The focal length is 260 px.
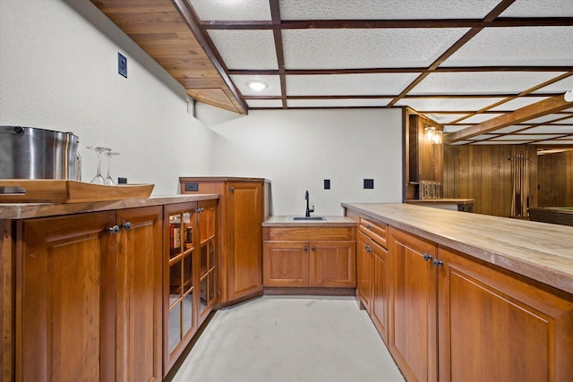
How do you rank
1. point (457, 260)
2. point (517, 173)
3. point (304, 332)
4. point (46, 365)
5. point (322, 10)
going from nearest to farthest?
point (46, 365) → point (457, 260) → point (322, 10) → point (304, 332) → point (517, 173)

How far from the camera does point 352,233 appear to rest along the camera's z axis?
2619 mm

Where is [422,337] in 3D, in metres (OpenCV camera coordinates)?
(0.61, 0.66, 1.19)

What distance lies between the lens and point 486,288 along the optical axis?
800 millimetres

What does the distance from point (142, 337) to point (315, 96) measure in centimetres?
260

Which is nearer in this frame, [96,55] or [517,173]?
[96,55]

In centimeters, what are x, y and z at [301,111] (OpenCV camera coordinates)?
(18, -99, 325)

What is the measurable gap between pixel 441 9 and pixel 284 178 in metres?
2.16

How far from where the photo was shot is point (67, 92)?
1215 mm

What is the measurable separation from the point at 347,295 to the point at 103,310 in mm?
2241

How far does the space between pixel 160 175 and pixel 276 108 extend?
1723 millimetres

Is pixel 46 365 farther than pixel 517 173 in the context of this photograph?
No

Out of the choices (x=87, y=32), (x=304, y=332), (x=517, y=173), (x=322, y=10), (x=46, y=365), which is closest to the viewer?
(x=46, y=365)

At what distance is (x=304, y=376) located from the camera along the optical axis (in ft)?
5.06

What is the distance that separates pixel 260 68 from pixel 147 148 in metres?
1.16

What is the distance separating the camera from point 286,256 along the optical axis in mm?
2621

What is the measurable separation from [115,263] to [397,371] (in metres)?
1.65

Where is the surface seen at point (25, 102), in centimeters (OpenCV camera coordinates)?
(-103, -35, 103)

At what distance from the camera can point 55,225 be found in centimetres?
71

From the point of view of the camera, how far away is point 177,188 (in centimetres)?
233

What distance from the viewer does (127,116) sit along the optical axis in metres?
1.64

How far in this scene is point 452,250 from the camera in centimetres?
97

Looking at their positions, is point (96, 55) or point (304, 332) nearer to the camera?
point (96, 55)
